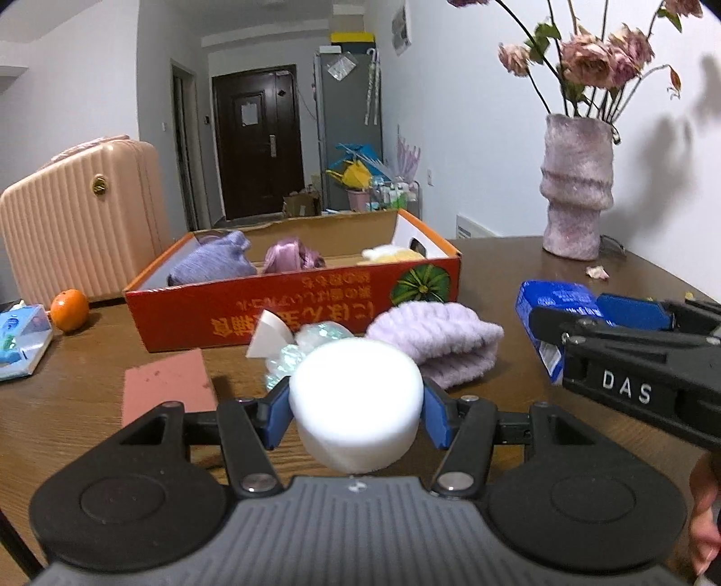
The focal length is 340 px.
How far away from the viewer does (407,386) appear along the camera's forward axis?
0.421 feet

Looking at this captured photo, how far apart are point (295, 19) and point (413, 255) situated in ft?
14.874

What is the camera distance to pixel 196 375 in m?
0.220

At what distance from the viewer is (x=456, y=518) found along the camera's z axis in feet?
0.159

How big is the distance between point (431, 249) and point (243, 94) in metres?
4.621

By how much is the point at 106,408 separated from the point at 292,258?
0.239 meters

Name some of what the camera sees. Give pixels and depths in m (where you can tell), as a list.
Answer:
- purple knit [216,262]: 0.312 m
- white wedge sponge [268,336]: 0.287 m
- clear crinkly wrapper [311,345]
- lilac knitted cloth [442,347]: 0.219 m
- wooden table [496,280]: 0.420 m
- white foam cylinder [356,397]: 0.124 m

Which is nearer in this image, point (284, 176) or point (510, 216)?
point (510, 216)

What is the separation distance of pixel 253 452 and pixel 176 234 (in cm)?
337.4

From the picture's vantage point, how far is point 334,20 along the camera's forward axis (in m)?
2.713

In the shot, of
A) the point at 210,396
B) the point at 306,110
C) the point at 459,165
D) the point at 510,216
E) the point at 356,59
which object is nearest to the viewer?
the point at 210,396

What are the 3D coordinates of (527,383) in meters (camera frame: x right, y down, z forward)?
(0.135, 0.066, 0.243)

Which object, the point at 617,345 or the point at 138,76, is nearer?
the point at 617,345

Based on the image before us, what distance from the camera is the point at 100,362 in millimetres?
286

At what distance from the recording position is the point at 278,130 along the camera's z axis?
4.068m

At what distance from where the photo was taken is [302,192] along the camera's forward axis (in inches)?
167.25

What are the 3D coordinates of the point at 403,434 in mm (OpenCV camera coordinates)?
(17, 50, 119)

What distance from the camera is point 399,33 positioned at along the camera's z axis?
1693 millimetres
